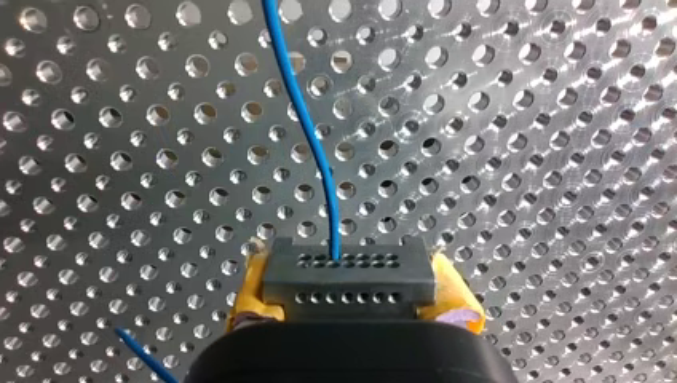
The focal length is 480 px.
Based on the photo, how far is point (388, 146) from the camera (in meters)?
0.23

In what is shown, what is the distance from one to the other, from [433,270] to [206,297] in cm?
16.8

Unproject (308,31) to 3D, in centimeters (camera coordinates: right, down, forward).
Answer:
(-1.3, -7.1, 19.7)

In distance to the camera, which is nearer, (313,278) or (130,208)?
(313,278)

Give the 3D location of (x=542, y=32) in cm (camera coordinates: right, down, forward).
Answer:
(8.5, -7.3, 20.4)

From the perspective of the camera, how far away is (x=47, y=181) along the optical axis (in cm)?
21.9

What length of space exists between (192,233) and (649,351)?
0.28m

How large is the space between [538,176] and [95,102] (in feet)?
0.67

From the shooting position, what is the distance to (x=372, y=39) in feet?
0.66

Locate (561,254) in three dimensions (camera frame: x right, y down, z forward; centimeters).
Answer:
(11.7, 2.6, 25.6)

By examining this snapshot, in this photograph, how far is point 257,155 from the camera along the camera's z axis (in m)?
0.22

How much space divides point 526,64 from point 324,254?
0.460 feet

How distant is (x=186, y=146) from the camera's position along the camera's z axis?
215 mm

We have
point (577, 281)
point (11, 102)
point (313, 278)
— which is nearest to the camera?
point (313, 278)

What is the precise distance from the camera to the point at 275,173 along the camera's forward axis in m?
0.23

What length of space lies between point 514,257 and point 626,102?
0.09 m

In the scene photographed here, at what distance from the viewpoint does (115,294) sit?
249 millimetres

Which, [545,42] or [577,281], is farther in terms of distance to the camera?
[577,281]

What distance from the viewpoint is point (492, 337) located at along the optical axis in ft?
0.93

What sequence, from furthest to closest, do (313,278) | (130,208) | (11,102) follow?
(130,208) > (11,102) > (313,278)

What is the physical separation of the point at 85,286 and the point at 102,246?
0.03 m

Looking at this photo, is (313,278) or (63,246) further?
(63,246)

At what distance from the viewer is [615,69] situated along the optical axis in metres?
0.21
